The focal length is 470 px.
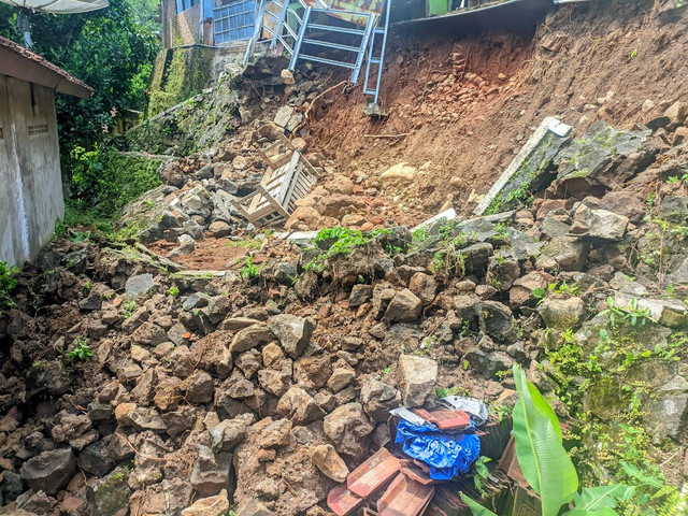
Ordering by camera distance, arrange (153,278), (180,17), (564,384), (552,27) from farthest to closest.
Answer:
(180,17) → (552,27) → (153,278) → (564,384)

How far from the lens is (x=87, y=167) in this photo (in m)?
11.2

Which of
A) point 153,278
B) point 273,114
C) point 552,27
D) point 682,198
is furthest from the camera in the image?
point 273,114

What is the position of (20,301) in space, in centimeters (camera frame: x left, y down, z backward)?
(348, 47, -502)

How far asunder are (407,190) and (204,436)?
5.86 meters

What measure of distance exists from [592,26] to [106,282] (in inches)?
306

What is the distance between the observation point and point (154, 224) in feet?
27.0

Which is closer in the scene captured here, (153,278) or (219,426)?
(219,426)

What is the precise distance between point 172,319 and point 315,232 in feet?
9.08

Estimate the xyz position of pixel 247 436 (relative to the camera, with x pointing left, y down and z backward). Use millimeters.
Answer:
(713, 1327, -3459)

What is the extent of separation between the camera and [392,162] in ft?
30.0

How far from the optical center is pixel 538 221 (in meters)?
5.06

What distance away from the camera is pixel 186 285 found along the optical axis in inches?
214

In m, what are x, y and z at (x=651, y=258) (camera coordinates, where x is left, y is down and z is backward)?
(-2.58, 0.00, -3.91)

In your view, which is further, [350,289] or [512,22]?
[512,22]

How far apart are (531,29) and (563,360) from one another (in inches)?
274

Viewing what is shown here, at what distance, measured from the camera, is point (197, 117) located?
1279 centimetres

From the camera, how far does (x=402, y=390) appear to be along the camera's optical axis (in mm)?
3455

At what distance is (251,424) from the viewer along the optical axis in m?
3.60

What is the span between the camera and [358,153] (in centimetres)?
985

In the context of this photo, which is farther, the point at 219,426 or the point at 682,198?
the point at 682,198

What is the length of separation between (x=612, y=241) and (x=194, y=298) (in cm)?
404

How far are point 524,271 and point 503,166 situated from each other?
10.8 ft
